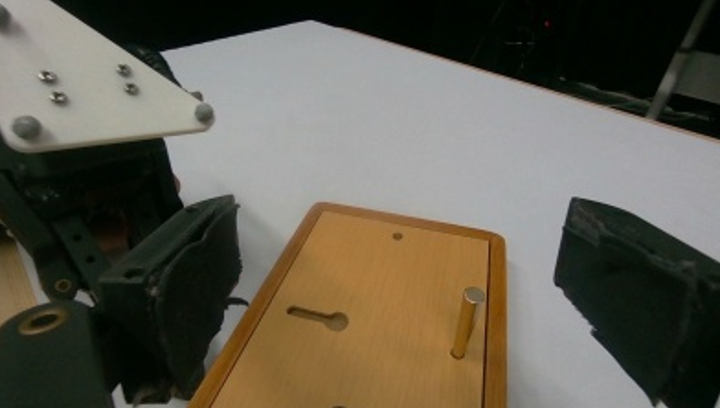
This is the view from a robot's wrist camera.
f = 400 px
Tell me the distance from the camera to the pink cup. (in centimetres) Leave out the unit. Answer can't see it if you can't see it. can't see it
how far apart the spot at column 621, row 188 and the spot at column 28, row 170
(in centimetres) Leave out the unit. 37.0
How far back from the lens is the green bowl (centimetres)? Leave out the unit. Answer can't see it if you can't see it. can't see it
Where in the image do you see a short brass peg, and how far from the camera (in centimetres)? Answer can't see it if you can't see it. column 467, row 322, 16.2 centimetres
How far is the spot at column 511, row 318 from where the picture was taken (centimetres)? Leave out the unit. 21.6
